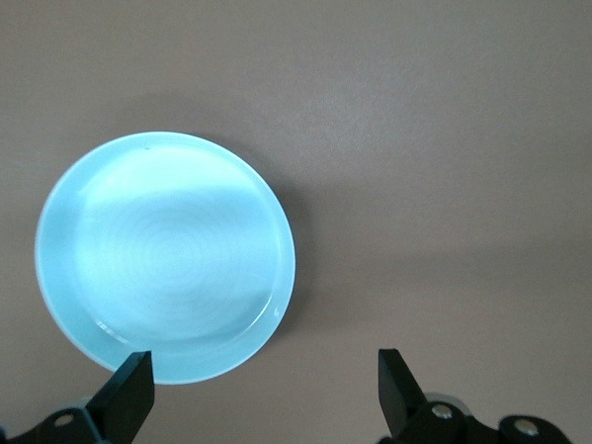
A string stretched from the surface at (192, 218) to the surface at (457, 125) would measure 0.205 m.
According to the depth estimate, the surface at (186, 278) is 0.289 m from the camera.
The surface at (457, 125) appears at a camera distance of 0.276 m.
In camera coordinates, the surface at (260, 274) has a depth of 0.288 m.
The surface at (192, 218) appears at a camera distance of 0.283 m.
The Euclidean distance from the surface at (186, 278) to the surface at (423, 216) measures 0.184 m.
